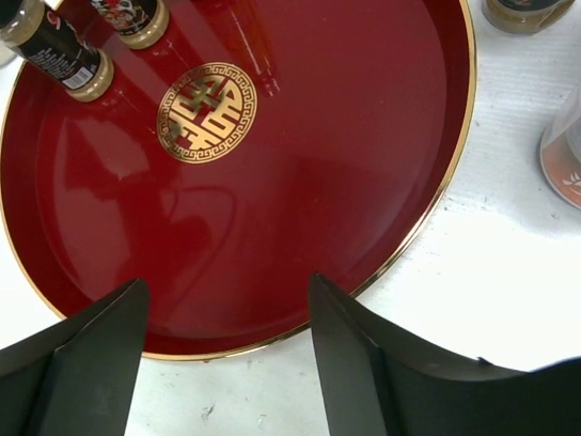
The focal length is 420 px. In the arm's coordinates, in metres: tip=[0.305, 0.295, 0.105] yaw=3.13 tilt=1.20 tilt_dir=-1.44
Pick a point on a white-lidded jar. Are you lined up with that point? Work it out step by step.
White-lidded jar: at (565, 154)
Going straight down, the gripper lands at: (287, 311)
Gap right in the image ≈ 0.126 m
Gap up in the image ≈ 0.052 m
Image right, in the arm's axes = (cos(yaw), sin(yaw)) = (cos(3.13), sin(3.13)) = (-1.000, 0.012)
Image up, in the arm's axes = (-sin(yaw), cos(yaw)) = (-0.012, -1.000)
Move = gap right · image right + gap up · image up = 0.126 · (-1.000, 0.012) + 0.052 · (-0.012, -1.000) = (-0.127, -0.050) m
Target = tip + move = (0.305, 0.295) + (-0.127, -0.050) = (0.178, 0.245) m
Length of the move = √((-0.127)² + (-0.050)²) = 0.136 m
Lined up (within 0.02 m)? 0.136 ≥ 0.02, so no
